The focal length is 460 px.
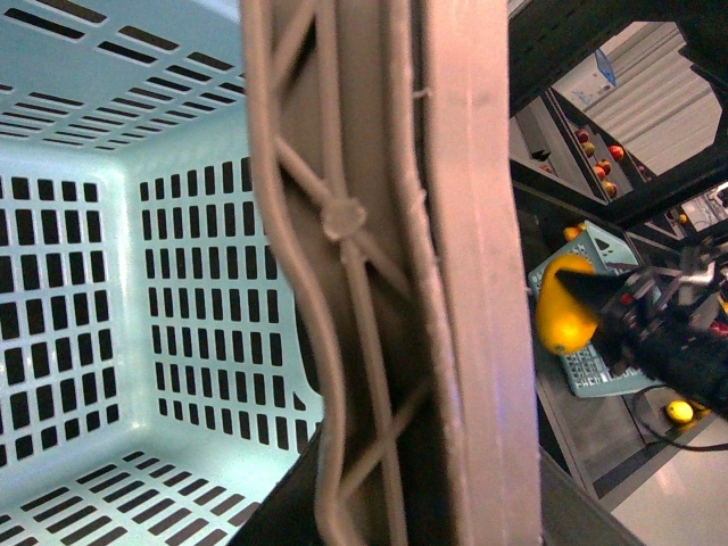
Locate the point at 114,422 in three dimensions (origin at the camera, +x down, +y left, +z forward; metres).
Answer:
(0.097, 0.169, 0.305)

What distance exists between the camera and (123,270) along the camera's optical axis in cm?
31.4

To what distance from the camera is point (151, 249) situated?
0.306 meters

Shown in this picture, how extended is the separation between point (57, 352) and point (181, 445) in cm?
10.0

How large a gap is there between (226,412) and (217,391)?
0.050ft

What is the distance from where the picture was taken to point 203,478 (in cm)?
27.6

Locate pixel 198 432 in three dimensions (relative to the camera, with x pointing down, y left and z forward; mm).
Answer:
(107, 115, 313)

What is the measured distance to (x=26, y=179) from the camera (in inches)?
10.70

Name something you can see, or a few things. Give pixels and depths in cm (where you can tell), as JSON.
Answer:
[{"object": "mango", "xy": [563, 313]}, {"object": "basket", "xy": [104, 286], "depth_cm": 30.5}]

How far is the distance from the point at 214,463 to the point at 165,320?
0.333 ft

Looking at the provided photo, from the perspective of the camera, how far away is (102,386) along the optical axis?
301mm

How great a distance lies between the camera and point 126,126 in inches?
9.64

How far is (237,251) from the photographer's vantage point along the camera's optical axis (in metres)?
0.285

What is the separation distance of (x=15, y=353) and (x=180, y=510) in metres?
0.135

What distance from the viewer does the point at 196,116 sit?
0.252 m
